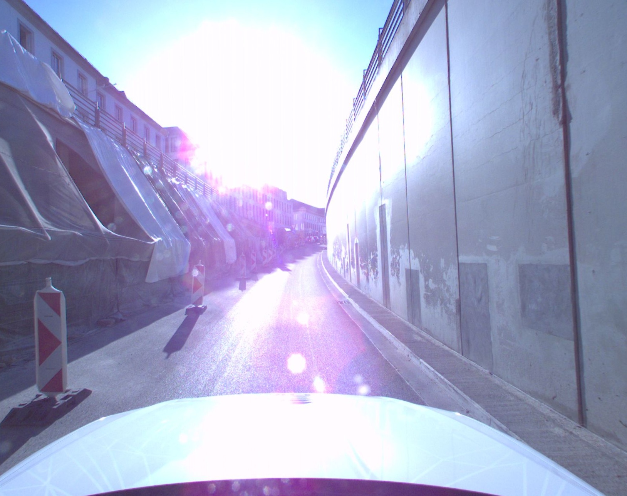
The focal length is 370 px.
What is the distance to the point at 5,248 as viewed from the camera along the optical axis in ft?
16.4

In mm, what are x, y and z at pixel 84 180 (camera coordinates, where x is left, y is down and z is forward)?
(9859, -2873, 15127)

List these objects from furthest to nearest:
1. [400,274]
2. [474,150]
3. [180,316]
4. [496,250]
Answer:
[180,316] > [400,274] > [474,150] > [496,250]

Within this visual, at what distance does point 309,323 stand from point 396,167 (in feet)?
11.9

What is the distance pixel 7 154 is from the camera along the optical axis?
239 inches

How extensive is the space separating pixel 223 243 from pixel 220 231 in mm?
1298

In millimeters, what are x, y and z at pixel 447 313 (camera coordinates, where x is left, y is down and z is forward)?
(-1897, 937, 5604)

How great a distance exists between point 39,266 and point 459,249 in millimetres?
6480

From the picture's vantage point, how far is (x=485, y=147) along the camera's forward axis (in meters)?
4.43

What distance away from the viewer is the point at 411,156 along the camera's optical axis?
22.6 feet

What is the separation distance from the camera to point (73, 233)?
6.60 meters

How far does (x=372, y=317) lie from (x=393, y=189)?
8.85ft

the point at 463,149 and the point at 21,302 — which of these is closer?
the point at 463,149

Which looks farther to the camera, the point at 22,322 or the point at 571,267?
the point at 22,322

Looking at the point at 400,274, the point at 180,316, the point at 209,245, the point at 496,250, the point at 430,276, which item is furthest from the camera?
the point at 209,245

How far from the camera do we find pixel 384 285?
9.25 m

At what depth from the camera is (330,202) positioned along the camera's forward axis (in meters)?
24.3

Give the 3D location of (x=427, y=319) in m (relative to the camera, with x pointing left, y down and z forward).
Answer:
(-1.86, 1.18, 6.44)

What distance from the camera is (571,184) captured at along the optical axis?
3.20 metres

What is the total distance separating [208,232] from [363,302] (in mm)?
10693

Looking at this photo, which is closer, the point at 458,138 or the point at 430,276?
the point at 458,138

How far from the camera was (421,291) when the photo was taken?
21.8 feet

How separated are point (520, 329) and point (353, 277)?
1056 cm
